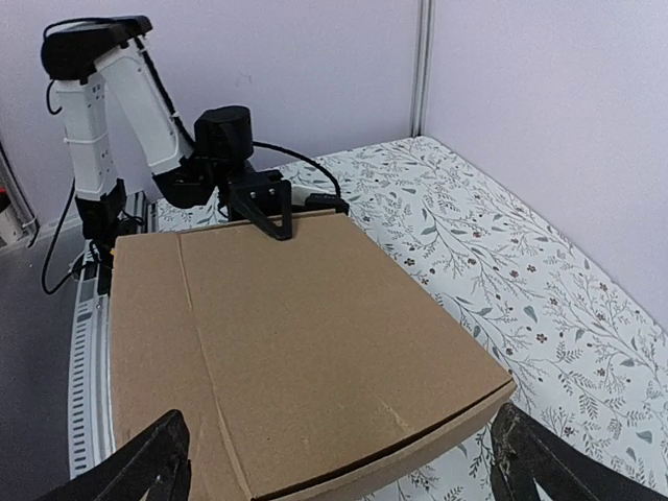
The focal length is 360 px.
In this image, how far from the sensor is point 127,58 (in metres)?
0.321

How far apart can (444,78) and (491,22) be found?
0.213m

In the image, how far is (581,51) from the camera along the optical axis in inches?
16.92

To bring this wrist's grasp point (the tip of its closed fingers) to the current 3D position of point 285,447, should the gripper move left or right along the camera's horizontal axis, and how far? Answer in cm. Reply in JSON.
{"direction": "left", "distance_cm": 2.7}

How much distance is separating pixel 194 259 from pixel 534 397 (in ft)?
1.365

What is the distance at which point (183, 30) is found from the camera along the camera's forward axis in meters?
0.562

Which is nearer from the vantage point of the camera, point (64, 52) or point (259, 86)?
point (64, 52)

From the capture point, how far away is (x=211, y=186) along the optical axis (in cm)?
44.1

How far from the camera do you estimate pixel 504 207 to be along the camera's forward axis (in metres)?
0.664

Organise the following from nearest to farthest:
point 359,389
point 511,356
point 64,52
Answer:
point 359,389 → point 64,52 → point 511,356

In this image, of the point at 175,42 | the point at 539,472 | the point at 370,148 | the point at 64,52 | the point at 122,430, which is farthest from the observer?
the point at 370,148

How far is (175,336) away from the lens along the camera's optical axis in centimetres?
21.0

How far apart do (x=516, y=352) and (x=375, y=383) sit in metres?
0.312

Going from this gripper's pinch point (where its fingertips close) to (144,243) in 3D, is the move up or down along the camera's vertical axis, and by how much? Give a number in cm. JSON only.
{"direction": "up", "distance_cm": 5.7}

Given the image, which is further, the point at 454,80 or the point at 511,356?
the point at 454,80

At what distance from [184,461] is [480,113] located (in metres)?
0.817

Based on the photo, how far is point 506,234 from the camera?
603 millimetres

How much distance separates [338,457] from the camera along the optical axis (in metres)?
0.159

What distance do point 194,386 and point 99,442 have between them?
0.979 ft

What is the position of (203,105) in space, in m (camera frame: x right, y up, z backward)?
(-0.281, 0.303, -0.679)

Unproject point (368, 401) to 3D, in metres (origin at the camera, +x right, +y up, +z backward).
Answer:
(0.019, -0.088, -0.193)

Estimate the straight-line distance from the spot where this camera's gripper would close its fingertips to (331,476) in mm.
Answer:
84

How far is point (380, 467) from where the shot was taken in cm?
15.8

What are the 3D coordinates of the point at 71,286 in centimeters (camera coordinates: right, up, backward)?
(-47.3, -6.8, -51.5)

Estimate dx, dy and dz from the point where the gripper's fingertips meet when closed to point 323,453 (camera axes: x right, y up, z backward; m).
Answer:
(-0.008, -0.051, -0.067)

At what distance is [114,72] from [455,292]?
0.547 metres

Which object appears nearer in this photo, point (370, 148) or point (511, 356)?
point (511, 356)
